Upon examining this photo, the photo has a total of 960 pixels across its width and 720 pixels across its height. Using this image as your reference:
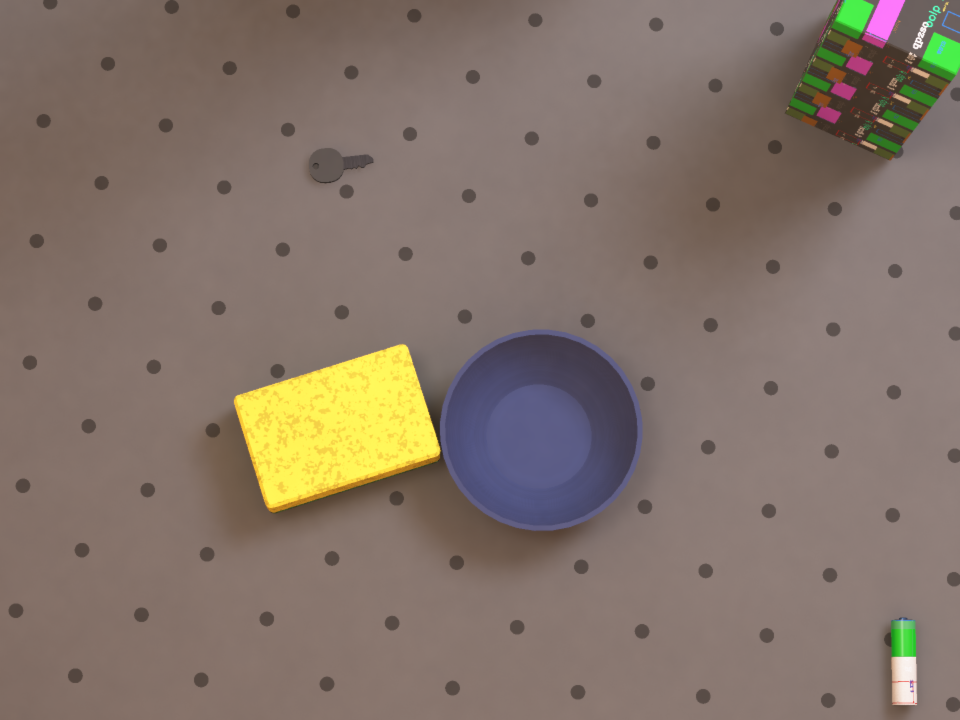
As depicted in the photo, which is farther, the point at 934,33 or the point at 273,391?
the point at 273,391

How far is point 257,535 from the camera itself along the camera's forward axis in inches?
64.48

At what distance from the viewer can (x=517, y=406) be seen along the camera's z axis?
1.648 meters

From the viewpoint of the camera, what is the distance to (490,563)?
5.374 ft

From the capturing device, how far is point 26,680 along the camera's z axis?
1.623 meters

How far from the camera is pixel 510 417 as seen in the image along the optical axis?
1647mm

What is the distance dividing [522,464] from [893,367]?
0.758 feet

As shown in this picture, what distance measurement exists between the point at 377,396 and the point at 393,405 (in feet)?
0.035

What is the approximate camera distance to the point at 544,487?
1641mm

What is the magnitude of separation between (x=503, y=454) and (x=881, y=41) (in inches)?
13.66

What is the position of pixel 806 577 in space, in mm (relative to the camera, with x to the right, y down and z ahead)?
(194, 129, 1640)

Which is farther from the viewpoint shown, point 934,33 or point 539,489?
point 539,489

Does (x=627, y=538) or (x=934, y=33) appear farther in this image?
(x=627, y=538)

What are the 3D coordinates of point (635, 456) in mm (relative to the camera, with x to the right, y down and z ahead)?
(91, 56, 1611)

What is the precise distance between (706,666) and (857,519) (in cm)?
12.6

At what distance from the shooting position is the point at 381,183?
65.76 inches

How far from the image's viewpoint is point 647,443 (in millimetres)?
1650
